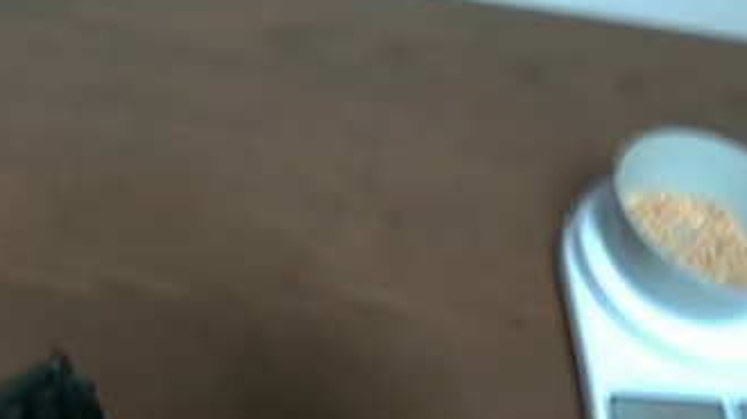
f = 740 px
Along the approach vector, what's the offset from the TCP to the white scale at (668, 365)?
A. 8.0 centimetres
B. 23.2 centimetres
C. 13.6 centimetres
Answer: B
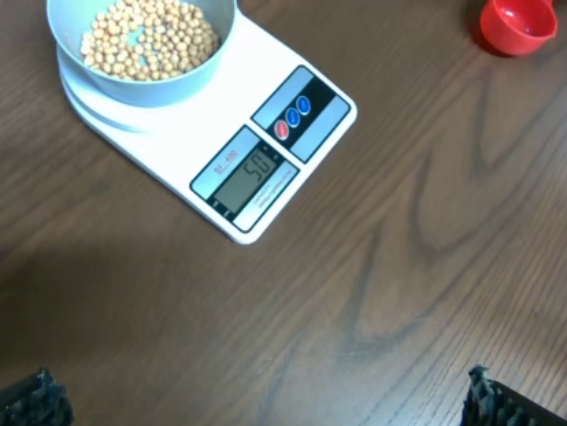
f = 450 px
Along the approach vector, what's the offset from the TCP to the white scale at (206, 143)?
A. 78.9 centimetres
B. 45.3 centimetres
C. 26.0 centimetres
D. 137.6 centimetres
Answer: C
